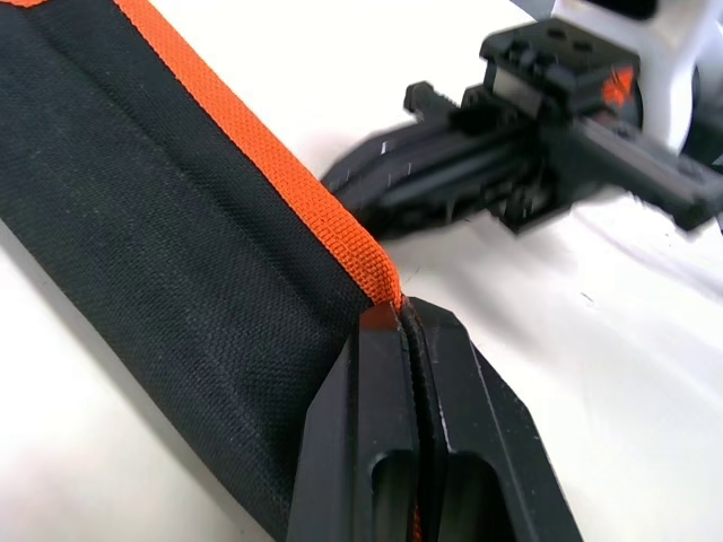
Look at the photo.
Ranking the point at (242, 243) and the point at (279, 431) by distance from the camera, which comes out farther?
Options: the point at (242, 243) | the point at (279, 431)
the point at (242, 243)
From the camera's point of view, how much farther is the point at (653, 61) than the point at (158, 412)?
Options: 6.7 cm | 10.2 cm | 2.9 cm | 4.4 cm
2.9 cm
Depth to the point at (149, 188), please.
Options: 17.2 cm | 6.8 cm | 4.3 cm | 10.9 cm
10.9 cm
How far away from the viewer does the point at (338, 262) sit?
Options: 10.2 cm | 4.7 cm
10.2 cm
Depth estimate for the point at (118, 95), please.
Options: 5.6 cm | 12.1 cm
12.1 cm
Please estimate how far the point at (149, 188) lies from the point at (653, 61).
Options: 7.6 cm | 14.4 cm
14.4 cm
